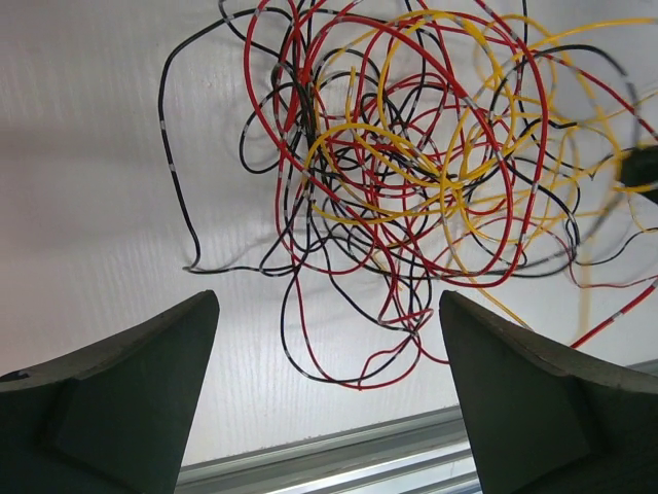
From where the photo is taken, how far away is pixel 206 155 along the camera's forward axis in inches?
7.08

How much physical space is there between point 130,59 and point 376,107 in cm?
10.8

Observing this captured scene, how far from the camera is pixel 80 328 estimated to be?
0.195 m

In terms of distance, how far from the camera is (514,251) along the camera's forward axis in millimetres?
256

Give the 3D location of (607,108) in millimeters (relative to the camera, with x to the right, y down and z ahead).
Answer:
(178, -89, 232)

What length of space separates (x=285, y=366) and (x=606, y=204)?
0.241m

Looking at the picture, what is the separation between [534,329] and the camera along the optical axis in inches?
11.53

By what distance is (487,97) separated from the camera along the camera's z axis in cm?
20.7

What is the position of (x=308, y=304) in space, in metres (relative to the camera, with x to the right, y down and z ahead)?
(-0.003, 0.027, 0.226)

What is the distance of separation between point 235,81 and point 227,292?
10.2cm

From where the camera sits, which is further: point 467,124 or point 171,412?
point 467,124

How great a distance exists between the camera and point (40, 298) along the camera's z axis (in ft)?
0.604

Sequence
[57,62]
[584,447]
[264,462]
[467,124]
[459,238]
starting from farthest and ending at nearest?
[264,462] → [459,238] → [467,124] → [57,62] → [584,447]

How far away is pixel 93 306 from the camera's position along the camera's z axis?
0.192m

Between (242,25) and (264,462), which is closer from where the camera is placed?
(242,25)

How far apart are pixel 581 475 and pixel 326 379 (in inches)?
7.67

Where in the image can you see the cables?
(411, 175)

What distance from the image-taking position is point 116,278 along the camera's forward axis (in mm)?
190
